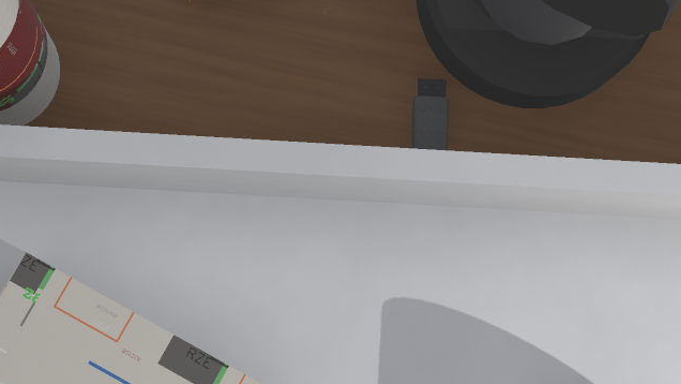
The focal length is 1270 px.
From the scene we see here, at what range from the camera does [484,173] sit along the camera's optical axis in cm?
54.5

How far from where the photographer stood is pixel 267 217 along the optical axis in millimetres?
608

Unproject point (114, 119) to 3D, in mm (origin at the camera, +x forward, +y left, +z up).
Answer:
(612, 110, 35)

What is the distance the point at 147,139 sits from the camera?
1.759 ft

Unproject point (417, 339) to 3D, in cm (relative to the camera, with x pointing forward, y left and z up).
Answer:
(60.5, -3.7, -7.0)

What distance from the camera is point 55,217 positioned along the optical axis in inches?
23.61

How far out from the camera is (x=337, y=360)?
0.600m

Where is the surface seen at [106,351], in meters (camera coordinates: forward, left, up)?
(0.561, 0.104, -0.071)

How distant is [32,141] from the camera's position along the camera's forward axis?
0.532 meters

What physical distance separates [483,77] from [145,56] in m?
0.164

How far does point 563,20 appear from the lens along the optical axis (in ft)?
1.836

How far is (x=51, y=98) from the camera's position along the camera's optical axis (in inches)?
23.99

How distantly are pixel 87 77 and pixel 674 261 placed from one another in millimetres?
299

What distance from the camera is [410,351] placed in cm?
60.4
